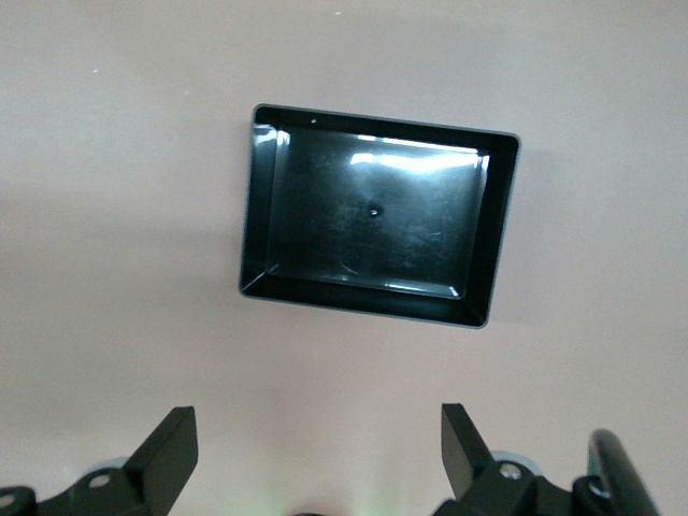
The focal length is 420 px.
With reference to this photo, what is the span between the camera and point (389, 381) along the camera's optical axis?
0.654 meters

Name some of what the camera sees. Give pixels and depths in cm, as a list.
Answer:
- box [495,238]: 54.5 cm

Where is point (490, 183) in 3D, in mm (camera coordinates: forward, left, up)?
(572, -199, 105)

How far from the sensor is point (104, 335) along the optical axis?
67.6 centimetres

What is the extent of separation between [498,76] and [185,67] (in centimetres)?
43.3

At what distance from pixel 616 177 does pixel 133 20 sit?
2.316 ft

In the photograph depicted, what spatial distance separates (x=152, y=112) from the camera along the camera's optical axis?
0.599 meters

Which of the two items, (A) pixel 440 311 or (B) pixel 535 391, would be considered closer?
(A) pixel 440 311

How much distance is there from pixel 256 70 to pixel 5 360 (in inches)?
25.18

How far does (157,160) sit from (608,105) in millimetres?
637

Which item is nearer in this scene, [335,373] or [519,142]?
[519,142]

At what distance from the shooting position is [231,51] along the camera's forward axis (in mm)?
575

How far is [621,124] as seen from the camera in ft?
1.821

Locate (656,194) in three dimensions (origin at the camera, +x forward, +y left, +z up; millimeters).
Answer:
(569, -427, 91)

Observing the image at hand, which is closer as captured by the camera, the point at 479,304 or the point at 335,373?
the point at 479,304

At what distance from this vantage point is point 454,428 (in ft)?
0.427

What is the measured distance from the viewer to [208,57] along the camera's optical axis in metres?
0.579

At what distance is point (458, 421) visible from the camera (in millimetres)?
133
